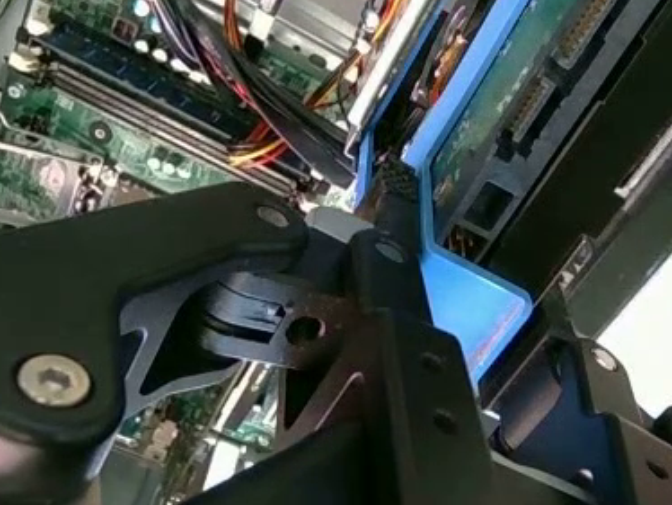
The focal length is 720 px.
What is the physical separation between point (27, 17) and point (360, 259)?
296 mm

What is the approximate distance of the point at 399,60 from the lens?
21.9 centimetres

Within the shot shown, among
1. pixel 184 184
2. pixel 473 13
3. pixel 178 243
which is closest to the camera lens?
pixel 178 243

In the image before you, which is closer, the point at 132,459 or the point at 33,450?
the point at 33,450

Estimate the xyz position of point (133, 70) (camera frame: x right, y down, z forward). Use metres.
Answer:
(-0.093, -0.084, 0.343)

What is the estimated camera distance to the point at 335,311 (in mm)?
109

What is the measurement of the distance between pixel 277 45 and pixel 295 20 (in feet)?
0.049

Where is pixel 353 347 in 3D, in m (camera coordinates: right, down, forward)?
(0.002, 0.013, 0.096)

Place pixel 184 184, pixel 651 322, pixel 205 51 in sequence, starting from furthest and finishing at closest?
pixel 651 322, pixel 184 184, pixel 205 51

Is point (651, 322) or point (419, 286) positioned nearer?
point (419, 286)

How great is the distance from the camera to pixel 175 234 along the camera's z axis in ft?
0.318

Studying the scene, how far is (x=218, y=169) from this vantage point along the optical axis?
0.383 m

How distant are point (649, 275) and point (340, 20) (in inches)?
8.17

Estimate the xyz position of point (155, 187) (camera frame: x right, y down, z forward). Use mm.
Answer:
(-95, -34, 393)

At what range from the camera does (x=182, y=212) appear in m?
0.102

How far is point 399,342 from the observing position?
0.089 m

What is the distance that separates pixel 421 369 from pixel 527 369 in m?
0.051

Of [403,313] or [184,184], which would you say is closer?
[403,313]

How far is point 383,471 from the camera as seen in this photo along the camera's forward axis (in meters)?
0.072

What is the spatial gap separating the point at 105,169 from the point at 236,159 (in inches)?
4.23

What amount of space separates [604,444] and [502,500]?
3.1 cm

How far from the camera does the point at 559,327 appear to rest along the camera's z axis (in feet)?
0.423

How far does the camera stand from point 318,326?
11.1 centimetres
